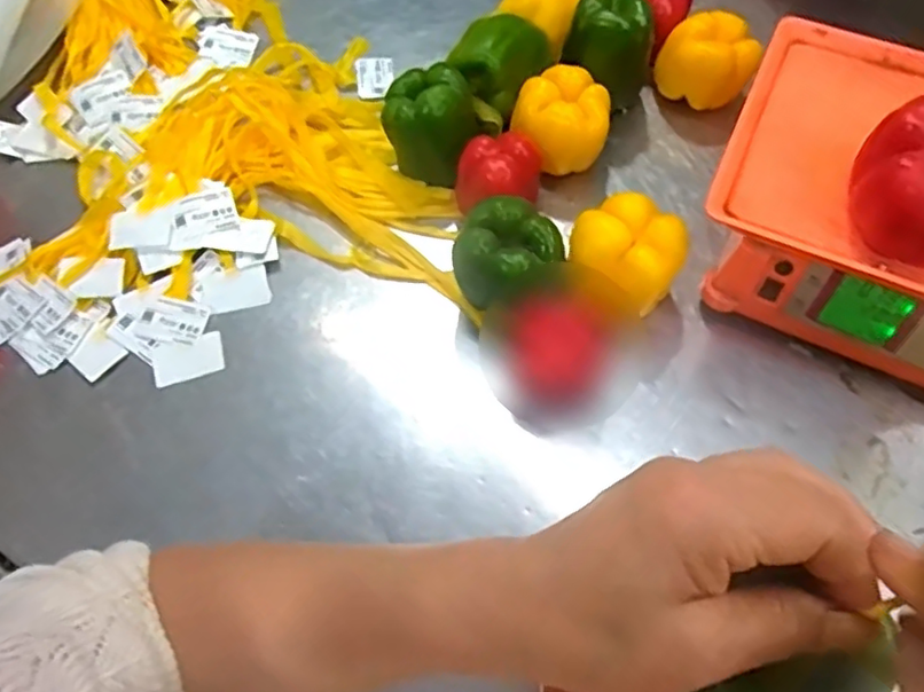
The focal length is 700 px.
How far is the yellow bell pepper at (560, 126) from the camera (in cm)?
67.8
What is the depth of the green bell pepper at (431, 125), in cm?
66.9
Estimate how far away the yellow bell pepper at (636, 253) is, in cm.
59.7
